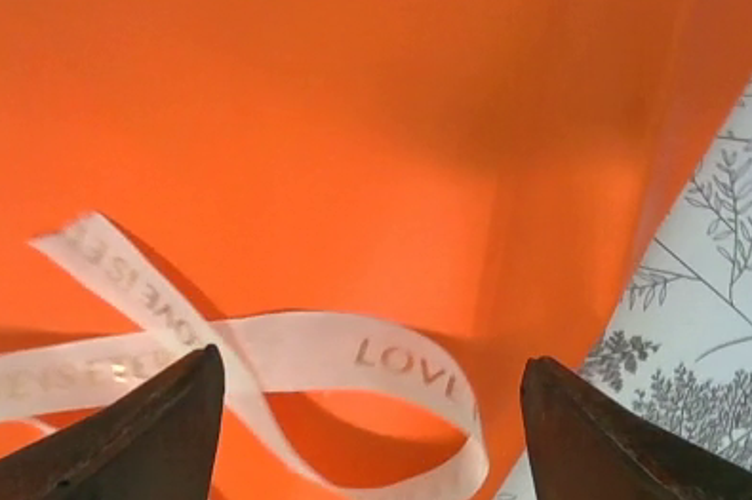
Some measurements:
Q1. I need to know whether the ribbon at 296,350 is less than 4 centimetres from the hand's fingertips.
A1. No

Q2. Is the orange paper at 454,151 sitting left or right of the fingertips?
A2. Right

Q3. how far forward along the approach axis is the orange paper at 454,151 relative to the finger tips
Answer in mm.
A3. 75 millimetres

